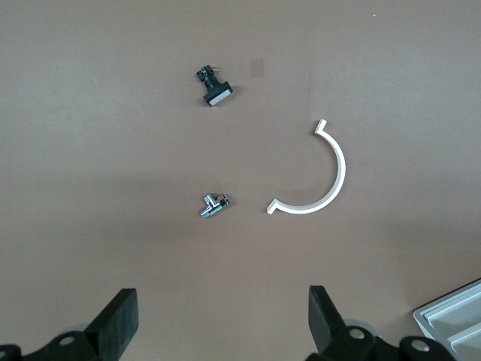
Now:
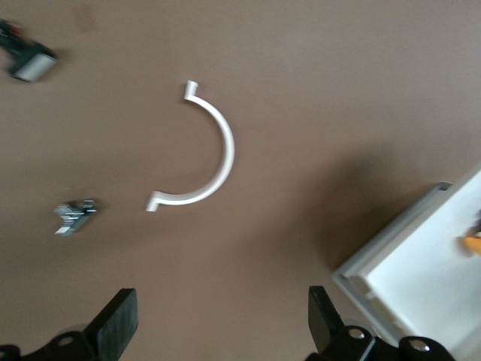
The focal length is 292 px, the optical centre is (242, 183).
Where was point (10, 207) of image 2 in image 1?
[174, 188]
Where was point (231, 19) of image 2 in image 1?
[362, 77]
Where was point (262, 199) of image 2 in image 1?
[359, 225]
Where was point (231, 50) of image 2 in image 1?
[358, 100]
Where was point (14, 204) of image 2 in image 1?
[177, 187]
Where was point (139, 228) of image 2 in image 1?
[255, 225]
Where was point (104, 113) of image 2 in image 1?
[253, 134]
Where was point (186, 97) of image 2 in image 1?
[316, 131]
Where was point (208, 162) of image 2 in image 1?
[321, 184]
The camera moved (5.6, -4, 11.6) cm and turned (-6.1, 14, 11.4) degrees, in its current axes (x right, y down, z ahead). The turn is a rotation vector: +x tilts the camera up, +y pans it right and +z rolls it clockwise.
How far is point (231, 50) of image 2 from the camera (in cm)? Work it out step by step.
Same point in image 1: (358, 100)
Lens distortion: small
With the camera's turn undone = (358, 100) rotated by (6.1, -14, -11.4) degrees = (264, 57)
Disparity in x = 264 - 231 = 33 px
Pixels from centre = 264 - 242 = 22 px
Depth = (focal length * move right - pixels from centre * move ahead) / disparity = (292 * 5.6 - 22 * 11.6) / 33 = (1635.2 - 255.2) / 33 = 1380 / 33 = 41.8 cm
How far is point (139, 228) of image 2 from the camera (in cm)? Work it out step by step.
Same point in image 1: (255, 225)
Lens distortion: small
With the camera's turn undone = (255, 225) rotated by (6.1, -14, -11.4) degrees = (189, 198)
Disparity in x = 189 - 139 = 50 px
Pixels from centre = 189 - 242 = -53 px
Depth = (focal length * move right - pixels from centre * move ahead) / disparity = (292 * 5.6 - (-53) * 11.6) / 50 = (1635.2 - (-614.8)) / 50 = 2250 / 50 = 45.0 cm
